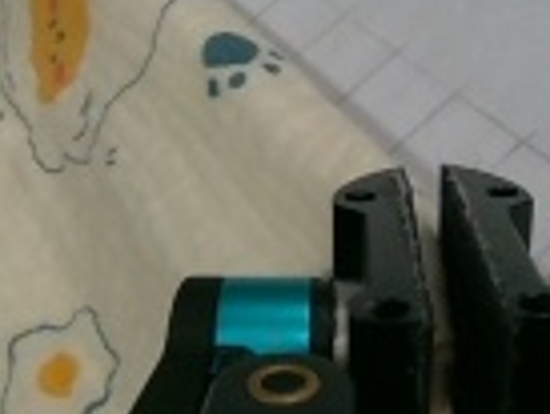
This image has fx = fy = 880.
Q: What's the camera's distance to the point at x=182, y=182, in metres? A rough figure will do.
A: The depth is 0.16 m.
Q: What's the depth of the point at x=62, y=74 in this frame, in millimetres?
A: It's roughly 206 mm from the lens.
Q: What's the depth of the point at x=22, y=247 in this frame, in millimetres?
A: Around 202 mm.
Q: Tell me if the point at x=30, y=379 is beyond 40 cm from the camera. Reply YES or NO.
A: NO.
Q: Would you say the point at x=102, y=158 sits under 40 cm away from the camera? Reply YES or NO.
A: YES.
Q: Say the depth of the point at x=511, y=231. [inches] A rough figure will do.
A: 4 in, roughly.
